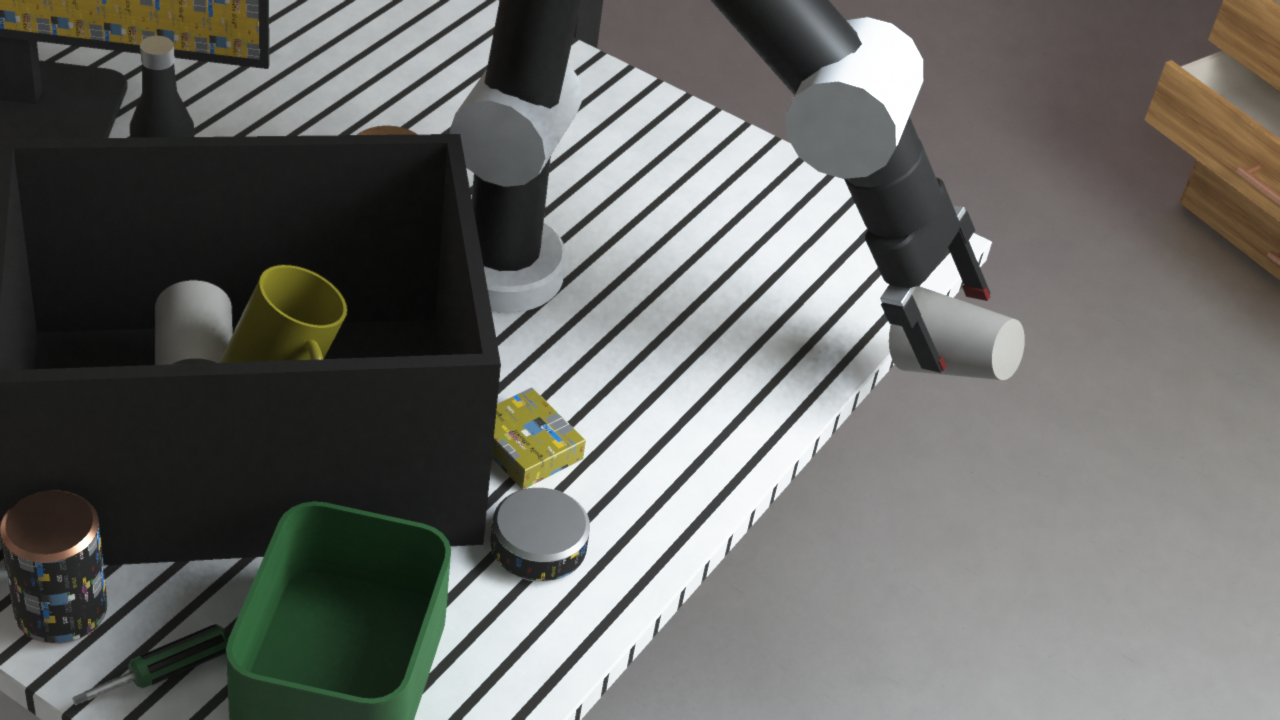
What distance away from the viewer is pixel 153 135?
5.994ft

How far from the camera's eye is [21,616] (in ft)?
5.12

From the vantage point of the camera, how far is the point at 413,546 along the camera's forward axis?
1.61m

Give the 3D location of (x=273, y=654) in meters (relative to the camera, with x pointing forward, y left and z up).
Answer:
(1.591, 0.299, -0.240)

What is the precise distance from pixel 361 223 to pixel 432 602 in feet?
1.38

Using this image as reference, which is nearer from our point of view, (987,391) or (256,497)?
(256,497)

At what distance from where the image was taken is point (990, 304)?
2974 mm

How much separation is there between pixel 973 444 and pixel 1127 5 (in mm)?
1270

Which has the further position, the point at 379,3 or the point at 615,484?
the point at 379,3

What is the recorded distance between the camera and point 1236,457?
110.00 inches

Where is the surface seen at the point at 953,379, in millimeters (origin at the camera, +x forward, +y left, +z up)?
(2842, -457, -28)

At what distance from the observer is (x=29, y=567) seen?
150.8 centimetres

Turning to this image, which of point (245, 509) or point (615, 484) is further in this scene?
point (615, 484)

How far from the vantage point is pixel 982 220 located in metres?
3.12

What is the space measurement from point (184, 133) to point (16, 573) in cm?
49.9

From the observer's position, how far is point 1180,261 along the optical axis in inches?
122.31

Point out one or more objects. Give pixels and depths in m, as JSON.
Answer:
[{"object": "mug", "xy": [281, 331], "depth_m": 1.617}]

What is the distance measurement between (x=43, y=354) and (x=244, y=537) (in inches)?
12.26
